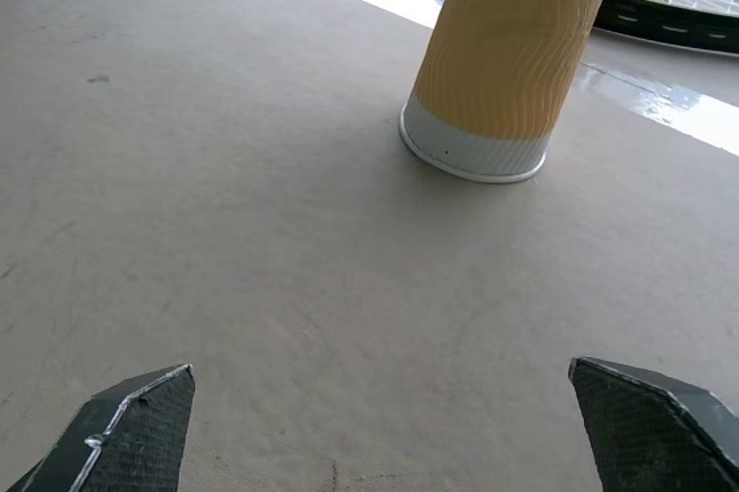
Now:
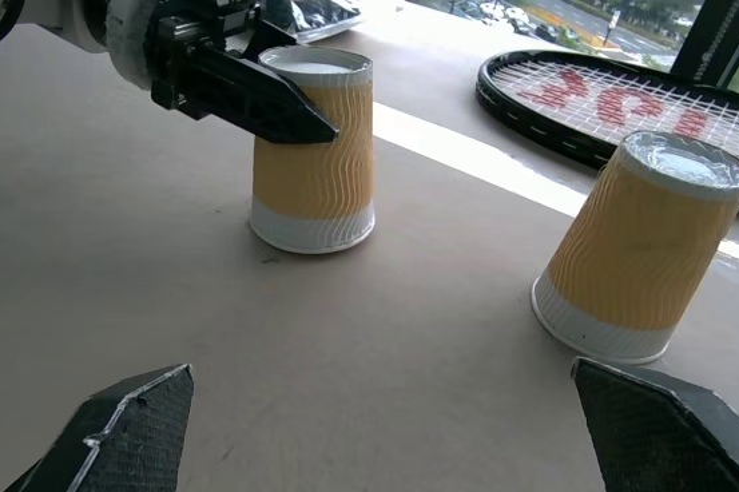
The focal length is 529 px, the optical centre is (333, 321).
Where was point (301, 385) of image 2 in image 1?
[112, 204]
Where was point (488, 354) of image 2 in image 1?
[337, 171]
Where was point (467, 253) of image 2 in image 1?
[333, 72]
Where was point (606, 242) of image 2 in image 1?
[464, 31]
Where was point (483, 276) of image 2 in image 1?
[347, 94]
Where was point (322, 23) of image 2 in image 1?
out of view
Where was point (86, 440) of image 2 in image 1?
on the gripper
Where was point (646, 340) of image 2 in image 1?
[513, 151]
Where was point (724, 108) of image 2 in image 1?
out of view
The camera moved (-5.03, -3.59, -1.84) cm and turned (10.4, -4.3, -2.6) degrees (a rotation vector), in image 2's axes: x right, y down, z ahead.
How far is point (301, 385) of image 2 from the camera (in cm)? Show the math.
Match in image 1: (112, 204)
Lens distortion: small
Without the rotation = (112, 204) rotated by (-10.4, 4.3, 2.6) degrees = (165, 295)
Shift in x = 165 - 301 = -136 px
Pixels from centre = 165 - 333 = -168 px
Depth = (focal length * move right - pixels from centre * move ahead) / shift = (529 * (-5.03) - (-168) * (-1.84)) / (-136) = (-2660.87 - 309.12) / (-136) = -2969.99 / (-136) = 21.8 cm
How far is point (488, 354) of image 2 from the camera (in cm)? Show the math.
Match in image 1: (337, 171)
Lens distortion: small
Without the rotation = (337, 171) rotated by (-10.4, 4.3, 2.6) degrees = (381, 272)
Shift in x = 381 - 488 = -107 px
Pixels from centre = 381 - 333 = 48 px
Depth = (focal length * move right - pixels from centre * move ahead) / shift = (529 * (-5.03) - 48 * (-1.84)) / (-107) = (-2660.87 - (-88.32)) / (-107) = -2572.55 / (-107) = 24.0 cm
